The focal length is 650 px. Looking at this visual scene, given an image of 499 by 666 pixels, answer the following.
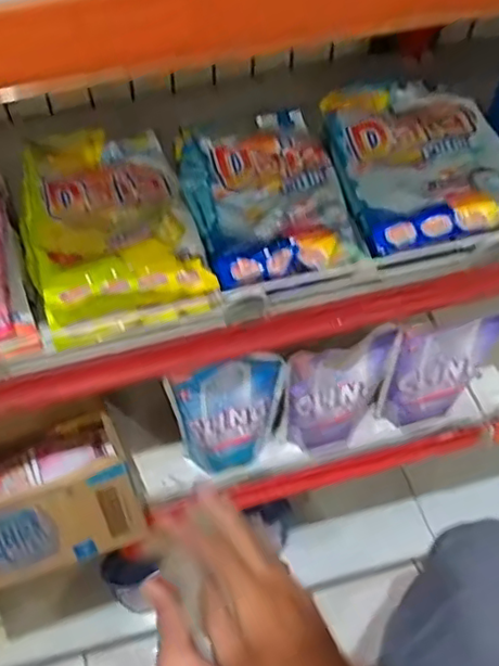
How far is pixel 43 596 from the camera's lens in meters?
0.976

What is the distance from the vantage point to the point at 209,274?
56.4 cm

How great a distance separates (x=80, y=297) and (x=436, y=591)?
17.83 inches

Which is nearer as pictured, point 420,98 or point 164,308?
point 164,308

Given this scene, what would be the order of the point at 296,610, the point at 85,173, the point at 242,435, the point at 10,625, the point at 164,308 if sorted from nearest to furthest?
the point at 296,610 → the point at 164,308 → the point at 85,173 → the point at 242,435 → the point at 10,625

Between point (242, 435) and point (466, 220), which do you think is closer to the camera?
point (466, 220)

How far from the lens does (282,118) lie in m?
0.729

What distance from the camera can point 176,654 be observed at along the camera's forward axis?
1.215 ft

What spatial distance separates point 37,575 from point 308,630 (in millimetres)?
710

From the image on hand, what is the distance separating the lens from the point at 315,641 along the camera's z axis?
0.395m

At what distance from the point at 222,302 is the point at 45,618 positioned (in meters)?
0.697

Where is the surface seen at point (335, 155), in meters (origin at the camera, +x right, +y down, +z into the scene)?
(0.083, -0.171, 0.671)

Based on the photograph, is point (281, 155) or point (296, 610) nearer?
point (296, 610)

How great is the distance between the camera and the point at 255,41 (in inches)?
16.36

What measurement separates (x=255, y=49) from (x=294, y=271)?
0.662 ft

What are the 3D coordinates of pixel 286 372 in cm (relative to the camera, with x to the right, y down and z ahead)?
(3.7, 4.2, 66.4)

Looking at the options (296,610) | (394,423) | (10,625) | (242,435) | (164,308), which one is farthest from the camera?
(10,625)

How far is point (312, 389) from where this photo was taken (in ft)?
2.307

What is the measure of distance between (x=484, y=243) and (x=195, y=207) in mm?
260

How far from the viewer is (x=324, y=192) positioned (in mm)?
629

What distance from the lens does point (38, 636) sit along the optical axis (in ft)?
3.182

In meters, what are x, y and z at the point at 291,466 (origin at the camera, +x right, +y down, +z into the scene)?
(0.051, 0.167, 0.793)

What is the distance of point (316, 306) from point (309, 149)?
169 mm
